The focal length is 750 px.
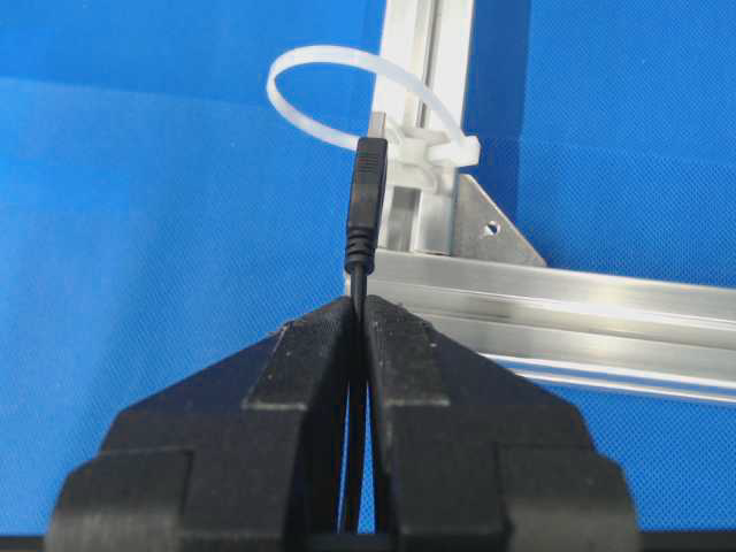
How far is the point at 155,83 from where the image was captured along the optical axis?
27.3cm

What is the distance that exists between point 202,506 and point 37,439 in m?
0.19

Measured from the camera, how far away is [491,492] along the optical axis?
0.228 ft

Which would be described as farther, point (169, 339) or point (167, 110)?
point (167, 110)

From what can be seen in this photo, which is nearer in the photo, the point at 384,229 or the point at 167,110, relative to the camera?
the point at 384,229

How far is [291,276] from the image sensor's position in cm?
24.8

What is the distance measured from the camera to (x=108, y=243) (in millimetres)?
253

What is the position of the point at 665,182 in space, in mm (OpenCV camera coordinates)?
(103, -36, 256)

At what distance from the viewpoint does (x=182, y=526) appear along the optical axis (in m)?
0.07

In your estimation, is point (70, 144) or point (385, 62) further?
point (70, 144)

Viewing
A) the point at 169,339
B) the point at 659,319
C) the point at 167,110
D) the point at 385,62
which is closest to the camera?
the point at 385,62

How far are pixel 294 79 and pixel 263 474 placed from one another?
0.22m

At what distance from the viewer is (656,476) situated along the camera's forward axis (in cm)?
22.2

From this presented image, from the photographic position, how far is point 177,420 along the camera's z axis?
79mm

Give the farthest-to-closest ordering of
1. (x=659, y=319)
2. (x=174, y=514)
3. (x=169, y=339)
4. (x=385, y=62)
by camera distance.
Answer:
(x=169, y=339) → (x=659, y=319) → (x=385, y=62) → (x=174, y=514)

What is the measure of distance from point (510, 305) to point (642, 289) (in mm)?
38

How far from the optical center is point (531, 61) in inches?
10.76

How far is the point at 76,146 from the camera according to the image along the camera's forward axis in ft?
0.87

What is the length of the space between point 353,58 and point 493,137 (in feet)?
0.31

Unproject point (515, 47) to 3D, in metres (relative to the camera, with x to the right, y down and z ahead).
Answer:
(0.056, -0.088, 0.276)

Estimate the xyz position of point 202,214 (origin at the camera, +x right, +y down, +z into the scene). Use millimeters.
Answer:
(-55, -25, 256)

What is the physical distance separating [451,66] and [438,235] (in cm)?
6.0
